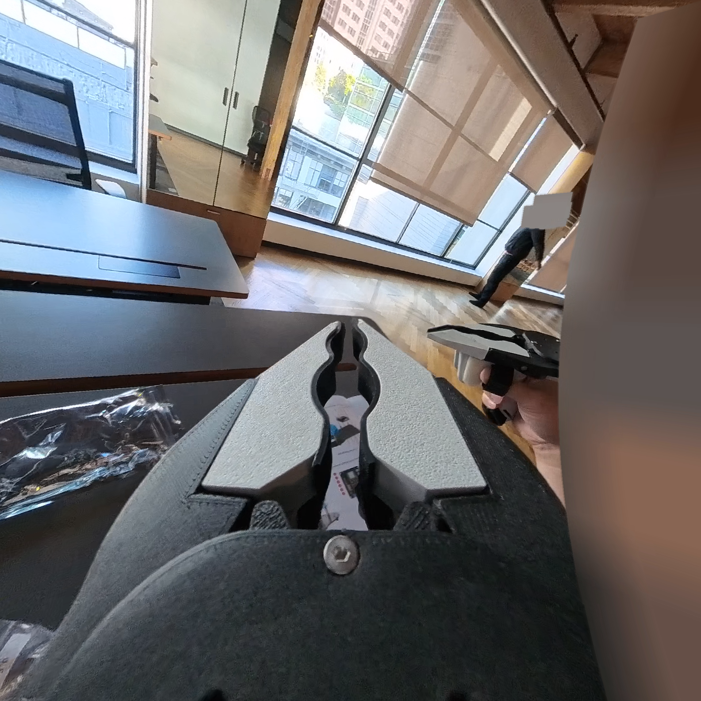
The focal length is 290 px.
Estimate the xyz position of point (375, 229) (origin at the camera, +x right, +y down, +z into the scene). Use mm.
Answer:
(372, -1776, 4315)

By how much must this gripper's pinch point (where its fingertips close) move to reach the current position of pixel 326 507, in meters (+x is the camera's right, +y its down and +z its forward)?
(-0.027, 0.195, 0.186)

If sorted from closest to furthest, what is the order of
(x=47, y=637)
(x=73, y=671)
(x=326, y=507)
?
(x=73, y=671) → (x=47, y=637) → (x=326, y=507)

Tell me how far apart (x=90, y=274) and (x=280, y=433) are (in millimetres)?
1304

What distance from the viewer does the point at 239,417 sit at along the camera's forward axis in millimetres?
82

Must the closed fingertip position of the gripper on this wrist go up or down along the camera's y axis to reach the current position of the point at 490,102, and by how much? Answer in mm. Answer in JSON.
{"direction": "up", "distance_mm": 2983}

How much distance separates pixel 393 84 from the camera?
9.832 feet

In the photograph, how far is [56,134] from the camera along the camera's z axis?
1505 millimetres

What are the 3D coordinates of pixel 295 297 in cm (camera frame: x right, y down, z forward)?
(-52.5, -51.0, 282.6)

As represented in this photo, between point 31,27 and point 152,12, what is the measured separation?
0.97 meters

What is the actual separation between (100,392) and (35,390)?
0.06m

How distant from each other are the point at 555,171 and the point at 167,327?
6.57 metres

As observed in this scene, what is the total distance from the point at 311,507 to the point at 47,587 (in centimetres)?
21.1

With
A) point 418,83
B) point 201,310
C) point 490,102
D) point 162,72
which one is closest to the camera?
point 201,310

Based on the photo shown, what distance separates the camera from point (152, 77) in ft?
6.15

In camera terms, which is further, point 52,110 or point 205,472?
point 52,110

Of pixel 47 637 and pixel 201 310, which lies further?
pixel 201 310

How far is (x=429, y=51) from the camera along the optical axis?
2.91 m

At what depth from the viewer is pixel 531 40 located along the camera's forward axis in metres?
2.96

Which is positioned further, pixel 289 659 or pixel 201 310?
pixel 201 310

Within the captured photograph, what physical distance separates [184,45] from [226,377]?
2.54 m

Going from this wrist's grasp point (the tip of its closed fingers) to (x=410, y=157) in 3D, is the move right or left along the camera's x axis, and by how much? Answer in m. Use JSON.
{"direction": "right", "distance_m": 0.731}

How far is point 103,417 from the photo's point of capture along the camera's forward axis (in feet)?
0.96

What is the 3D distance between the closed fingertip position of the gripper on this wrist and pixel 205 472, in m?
0.10

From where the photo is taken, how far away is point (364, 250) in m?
4.11

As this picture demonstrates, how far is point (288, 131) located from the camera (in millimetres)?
2410

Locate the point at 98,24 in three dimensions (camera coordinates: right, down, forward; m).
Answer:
(-1.734, -2.247, 2.026)
